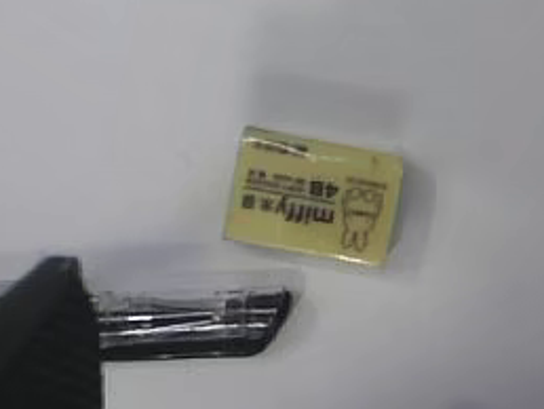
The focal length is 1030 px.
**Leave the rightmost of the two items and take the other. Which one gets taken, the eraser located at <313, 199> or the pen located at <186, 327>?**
the pen

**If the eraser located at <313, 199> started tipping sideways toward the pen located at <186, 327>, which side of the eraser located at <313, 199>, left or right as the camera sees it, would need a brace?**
left

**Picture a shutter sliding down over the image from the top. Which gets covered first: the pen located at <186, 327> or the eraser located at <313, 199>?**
the eraser

